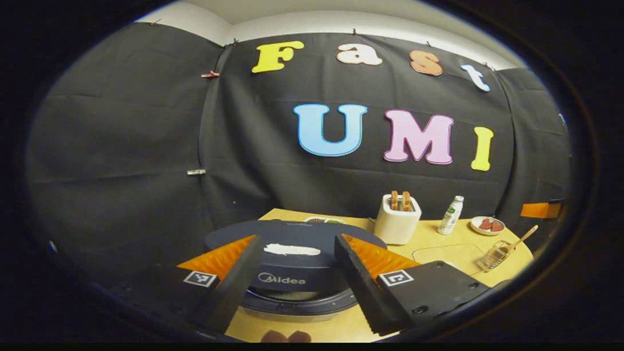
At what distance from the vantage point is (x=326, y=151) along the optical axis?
32.82 inches

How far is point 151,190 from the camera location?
627mm

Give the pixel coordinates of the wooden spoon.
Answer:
(522, 236)

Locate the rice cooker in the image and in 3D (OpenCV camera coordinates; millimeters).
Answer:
(292, 265), at (-16, 91, 143)

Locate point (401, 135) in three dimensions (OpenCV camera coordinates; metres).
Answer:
(0.416, -0.203, 0.748)

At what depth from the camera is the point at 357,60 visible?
2.388 ft

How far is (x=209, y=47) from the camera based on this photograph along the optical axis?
759 mm

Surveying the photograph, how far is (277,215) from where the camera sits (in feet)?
2.73

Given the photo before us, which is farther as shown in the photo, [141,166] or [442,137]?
[442,137]

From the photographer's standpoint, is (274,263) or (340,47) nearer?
(274,263)

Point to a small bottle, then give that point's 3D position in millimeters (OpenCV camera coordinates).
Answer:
(450,215), at (508, 168, 506)

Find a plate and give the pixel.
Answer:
(487, 225)

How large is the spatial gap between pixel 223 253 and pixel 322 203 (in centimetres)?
78.0

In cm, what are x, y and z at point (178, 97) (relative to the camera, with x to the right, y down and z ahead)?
(-70.6, -47.2, 69.5)

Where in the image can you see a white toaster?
[396,222]

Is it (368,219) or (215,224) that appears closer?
(368,219)

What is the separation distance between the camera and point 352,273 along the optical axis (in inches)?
4.02

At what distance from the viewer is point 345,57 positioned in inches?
28.89

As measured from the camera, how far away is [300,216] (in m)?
0.84

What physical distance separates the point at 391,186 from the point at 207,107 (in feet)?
3.67

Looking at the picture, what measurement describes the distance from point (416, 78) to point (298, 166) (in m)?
0.80

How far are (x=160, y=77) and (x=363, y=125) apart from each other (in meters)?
1.06

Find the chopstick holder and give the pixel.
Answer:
(495, 256)
